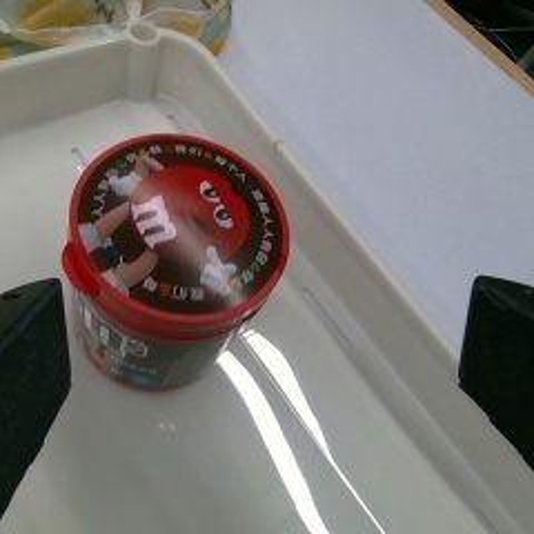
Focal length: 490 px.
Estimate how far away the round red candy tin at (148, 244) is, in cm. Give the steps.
Actual size ≈ 5.9 cm
Endpoints: (78, 185), (242, 322)
Size in pixels = sqrt((242 - 78)^2 + (322 - 185)^2) = 214 px
Distance = focal length * actual size / size in pixels = 490 * 5.9 / 214 = 13.5 cm
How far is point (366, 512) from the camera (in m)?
0.193
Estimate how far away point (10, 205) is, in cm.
21.3
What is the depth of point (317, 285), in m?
0.231
